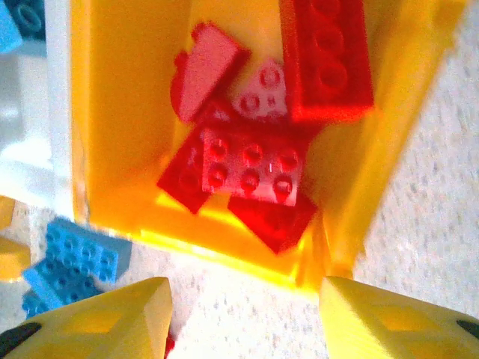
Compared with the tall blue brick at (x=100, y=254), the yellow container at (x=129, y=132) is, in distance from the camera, closer.
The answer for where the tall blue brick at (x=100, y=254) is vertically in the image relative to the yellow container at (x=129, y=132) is down.
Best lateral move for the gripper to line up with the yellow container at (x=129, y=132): left.
